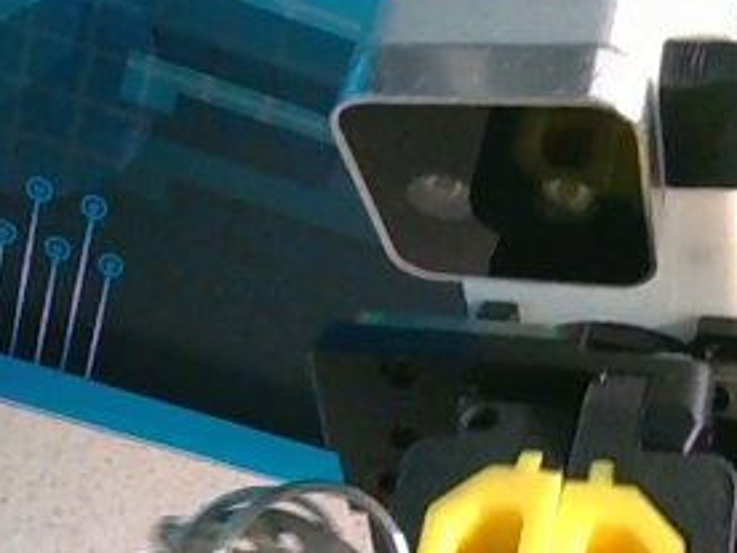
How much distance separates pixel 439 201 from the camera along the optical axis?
14.8 cm

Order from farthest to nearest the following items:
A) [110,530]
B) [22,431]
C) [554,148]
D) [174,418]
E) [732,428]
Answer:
[174,418], [22,431], [110,530], [732,428], [554,148]

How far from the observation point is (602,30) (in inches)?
5.10

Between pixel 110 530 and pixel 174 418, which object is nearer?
pixel 110 530

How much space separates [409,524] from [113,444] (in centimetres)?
59.7

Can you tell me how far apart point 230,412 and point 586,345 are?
630 mm

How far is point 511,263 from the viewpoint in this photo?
156 millimetres

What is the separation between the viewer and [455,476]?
0.160 meters

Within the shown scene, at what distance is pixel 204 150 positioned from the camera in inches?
27.42

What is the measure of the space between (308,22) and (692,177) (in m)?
0.529

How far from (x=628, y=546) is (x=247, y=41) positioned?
0.556m

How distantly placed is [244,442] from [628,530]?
643mm

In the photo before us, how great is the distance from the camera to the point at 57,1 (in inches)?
26.17

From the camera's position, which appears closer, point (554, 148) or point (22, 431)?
point (554, 148)

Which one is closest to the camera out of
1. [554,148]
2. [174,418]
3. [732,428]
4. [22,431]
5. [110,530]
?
[554,148]

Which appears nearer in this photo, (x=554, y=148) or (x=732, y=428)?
(x=554, y=148)

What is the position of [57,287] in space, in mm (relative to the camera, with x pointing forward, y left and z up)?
(757, 213, -8)

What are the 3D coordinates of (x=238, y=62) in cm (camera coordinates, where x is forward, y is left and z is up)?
(66.6, 7.8, 13.3)

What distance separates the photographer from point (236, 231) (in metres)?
0.720

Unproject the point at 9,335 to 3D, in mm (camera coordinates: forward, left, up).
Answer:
(780, 253, -42)

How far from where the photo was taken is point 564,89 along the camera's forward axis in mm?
127

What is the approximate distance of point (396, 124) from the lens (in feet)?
0.449

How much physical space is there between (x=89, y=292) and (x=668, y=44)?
0.664 m
